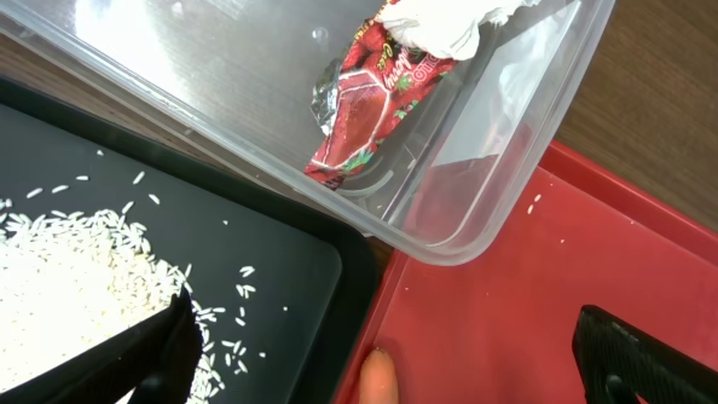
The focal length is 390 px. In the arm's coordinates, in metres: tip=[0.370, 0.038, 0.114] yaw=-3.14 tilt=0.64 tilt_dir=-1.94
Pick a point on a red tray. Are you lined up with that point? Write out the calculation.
Red tray: pixel (472, 321)
Going straight down, the gripper lands at: (325, 277)
Offset right in the picture ≈ 0.088 m
Offset up in the picture ≈ -0.026 m
Picture right, in the arm's axes = (cos(yaw), sin(yaw)) = (cos(-3.14), sin(-3.14)) = (-1.000, -0.002)
Picture up, in the arm's axes = (-sin(yaw), cos(yaw)) = (0.002, -1.000)
Move = offset right × picture right + offset up × picture up = 0.088 × (-1.000, -0.002) + (-0.026) × (0.002, -1.000) = (-0.088, 0.026) m
New position = tip + move = (0.370, 0.038) + (-0.088, 0.026) = (0.282, 0.064) m
Length of the move = √((-0.088)² + 0.026²) = 0.092 m
Lined up (within 0.02 m)? 0.092 ≥ 0.02, so no
